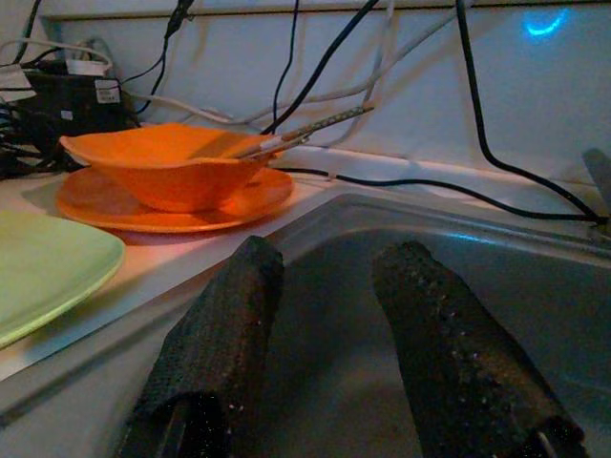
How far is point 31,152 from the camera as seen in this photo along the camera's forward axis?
0.480 metres

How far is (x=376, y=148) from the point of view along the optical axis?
454 millimetres

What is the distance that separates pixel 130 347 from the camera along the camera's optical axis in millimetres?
187

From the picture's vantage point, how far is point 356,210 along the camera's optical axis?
386 millimetres

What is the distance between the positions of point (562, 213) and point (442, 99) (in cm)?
16.3

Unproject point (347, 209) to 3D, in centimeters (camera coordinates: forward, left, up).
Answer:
(38.5, -4.6, 1.5)

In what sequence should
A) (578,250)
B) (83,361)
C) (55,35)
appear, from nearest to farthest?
(83,361) → (578,250) → (55,35)

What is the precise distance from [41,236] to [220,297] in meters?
0.268

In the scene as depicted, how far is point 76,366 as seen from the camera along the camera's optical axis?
6.81 inches

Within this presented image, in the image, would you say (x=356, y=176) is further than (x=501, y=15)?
Yes

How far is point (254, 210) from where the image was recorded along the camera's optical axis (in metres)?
0.352

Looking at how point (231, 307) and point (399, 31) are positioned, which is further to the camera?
point (399, 31)

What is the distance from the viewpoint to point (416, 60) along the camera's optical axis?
0.391 meters

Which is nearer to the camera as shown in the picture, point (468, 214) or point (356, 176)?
point (468, 214)

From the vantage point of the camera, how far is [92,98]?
0.564m

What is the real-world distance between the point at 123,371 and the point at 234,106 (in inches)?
16.61

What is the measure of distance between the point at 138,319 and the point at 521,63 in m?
0.383

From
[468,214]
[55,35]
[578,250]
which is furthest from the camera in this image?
[55,35]

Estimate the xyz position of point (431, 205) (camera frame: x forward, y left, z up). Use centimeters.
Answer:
(40.1, -13.6, 2.0)

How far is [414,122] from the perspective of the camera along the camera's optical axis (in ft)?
1.372

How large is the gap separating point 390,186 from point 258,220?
0.596ft

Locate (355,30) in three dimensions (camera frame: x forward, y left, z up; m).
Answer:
(0.408, -0.057, 0.209)

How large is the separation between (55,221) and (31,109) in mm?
380
